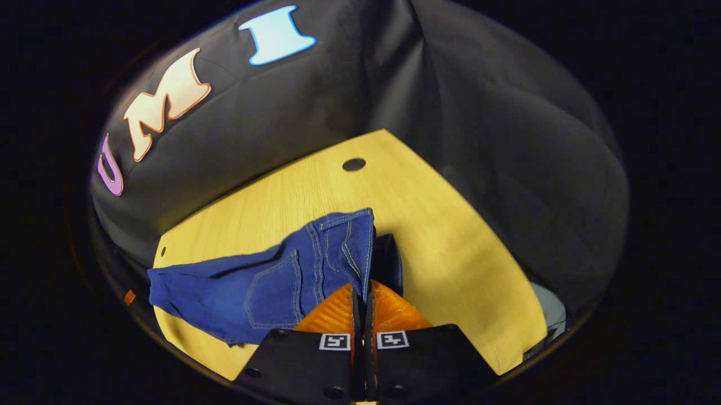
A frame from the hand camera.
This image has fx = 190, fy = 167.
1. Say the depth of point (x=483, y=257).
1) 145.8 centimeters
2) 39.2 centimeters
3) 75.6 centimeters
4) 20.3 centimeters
4)
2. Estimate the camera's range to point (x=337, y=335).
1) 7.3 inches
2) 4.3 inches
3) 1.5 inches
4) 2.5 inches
4)
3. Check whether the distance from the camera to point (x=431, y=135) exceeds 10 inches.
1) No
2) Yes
2)
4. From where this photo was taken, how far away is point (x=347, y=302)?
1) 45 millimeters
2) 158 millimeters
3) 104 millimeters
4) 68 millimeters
3)
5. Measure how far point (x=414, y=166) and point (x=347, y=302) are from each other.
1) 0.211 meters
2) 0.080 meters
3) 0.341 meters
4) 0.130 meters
3)
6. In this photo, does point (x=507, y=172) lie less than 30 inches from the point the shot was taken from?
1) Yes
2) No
1)
